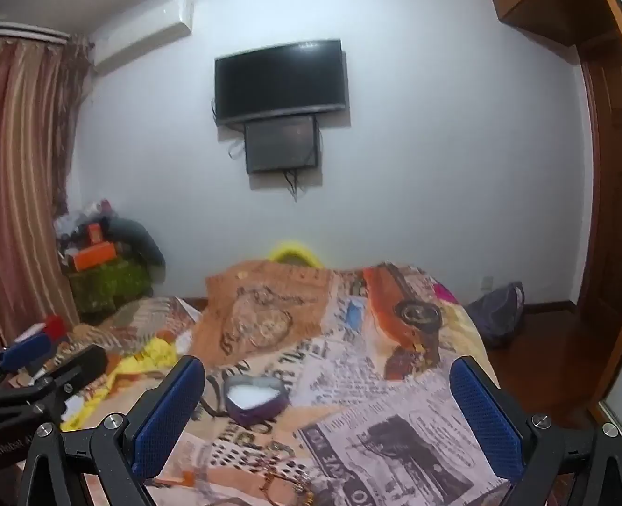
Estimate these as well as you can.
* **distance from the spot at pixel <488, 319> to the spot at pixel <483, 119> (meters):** 1.15
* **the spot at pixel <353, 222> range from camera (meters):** 1.60
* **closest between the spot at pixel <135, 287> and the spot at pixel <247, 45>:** spot at pixel <247, 45>
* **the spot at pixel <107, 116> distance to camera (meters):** 1.57
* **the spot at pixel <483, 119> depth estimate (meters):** 1.34
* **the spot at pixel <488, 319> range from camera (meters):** 1.31
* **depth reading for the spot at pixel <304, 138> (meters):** 1.44
